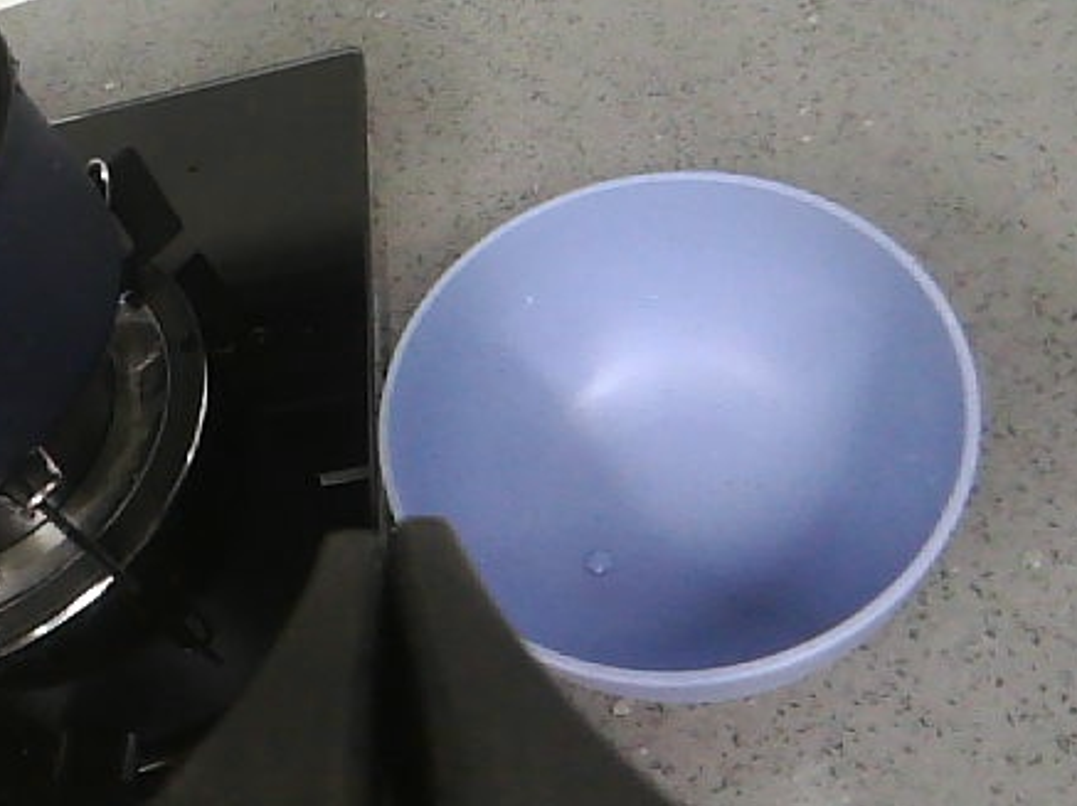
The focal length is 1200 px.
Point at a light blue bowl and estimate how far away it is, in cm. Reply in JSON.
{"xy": [681, 400], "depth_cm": 37.0}
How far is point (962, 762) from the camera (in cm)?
30.9
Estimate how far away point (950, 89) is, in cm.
43.5
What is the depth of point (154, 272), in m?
0.471
